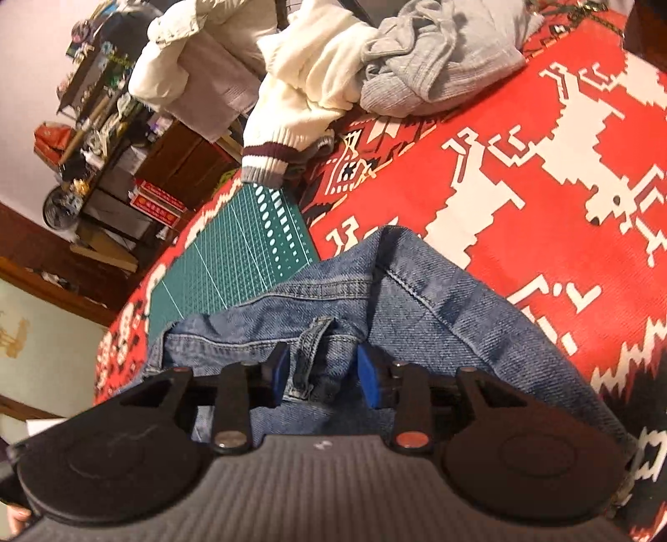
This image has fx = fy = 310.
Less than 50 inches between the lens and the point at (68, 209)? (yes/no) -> no
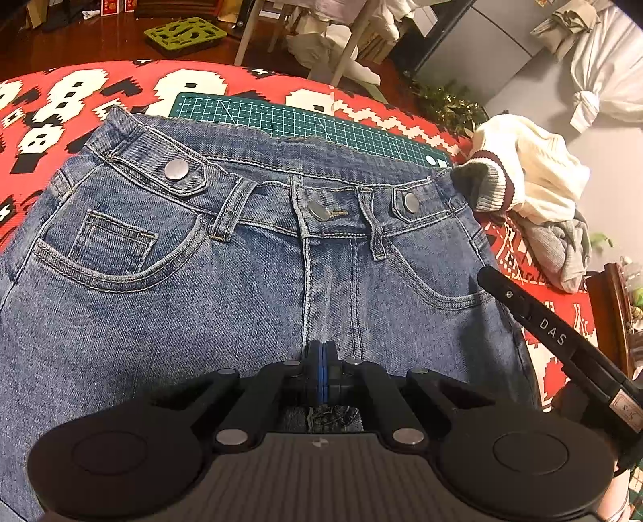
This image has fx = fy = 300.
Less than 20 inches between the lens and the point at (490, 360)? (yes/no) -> yes
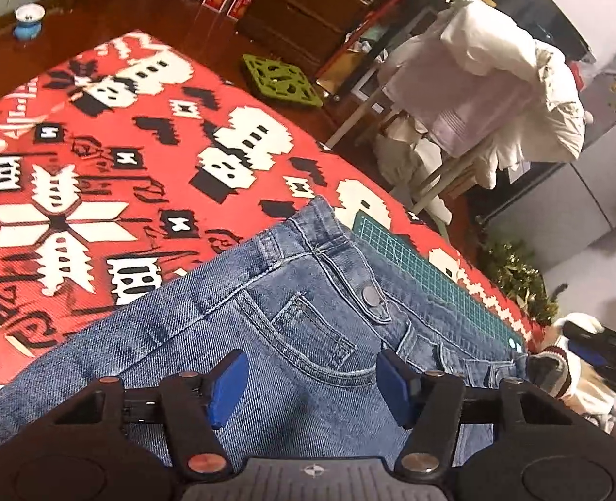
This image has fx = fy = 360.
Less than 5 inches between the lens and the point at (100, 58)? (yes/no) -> no
